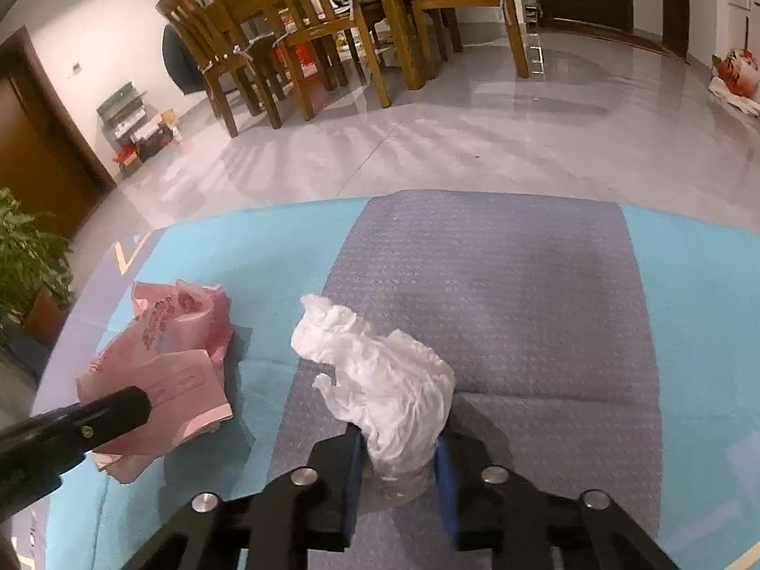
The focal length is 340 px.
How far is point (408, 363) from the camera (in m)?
0.11
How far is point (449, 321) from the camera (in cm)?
16.3
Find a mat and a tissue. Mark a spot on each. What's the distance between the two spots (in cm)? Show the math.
Mat: pixel (515, 300), depth ≈ 16.2 cm
Tissue: pixel (390, 387), depth ≈ 10.2 cm
Difference across the image ≈ 6.7 cm
Depth difference = 16.2 − 10.2 = 6.0 cm
Straight-line distance = √(difference across the image² + depth difference²) = √(6.7² + 6.0²) = 9.0 cm
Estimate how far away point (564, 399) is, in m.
0.13
